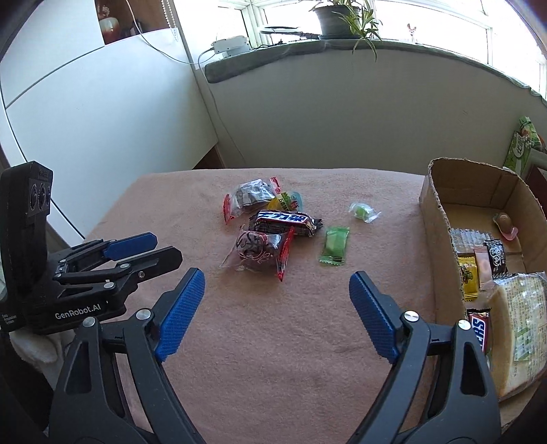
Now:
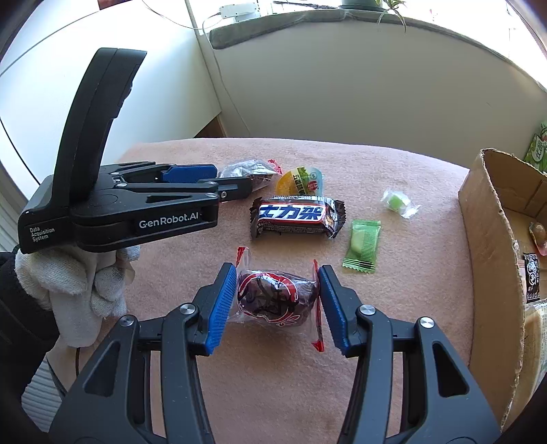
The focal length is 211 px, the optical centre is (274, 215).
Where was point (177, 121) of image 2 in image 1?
[179, 152]
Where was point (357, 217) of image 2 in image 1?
[331, 226]
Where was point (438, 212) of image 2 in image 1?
[399, 215]
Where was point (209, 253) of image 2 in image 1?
[219, 260]
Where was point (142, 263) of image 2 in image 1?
hidden
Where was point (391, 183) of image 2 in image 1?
[359, 197]
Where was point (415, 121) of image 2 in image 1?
[396, 137]
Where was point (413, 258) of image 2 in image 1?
[376, 252]
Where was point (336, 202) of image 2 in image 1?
[313, 217]
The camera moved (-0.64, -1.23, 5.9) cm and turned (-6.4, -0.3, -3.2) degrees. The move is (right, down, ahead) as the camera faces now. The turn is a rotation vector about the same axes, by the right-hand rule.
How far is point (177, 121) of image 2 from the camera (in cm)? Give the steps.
In image 1: (179, 152)
Lens distortion: too large to triangulate
Depth by eye ≈ 54.6 cm
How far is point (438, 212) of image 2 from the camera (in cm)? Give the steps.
In image 1: (399, 215)
Lens distortion: too large to triangulate
Depth by eye ≈ 15.2 cm
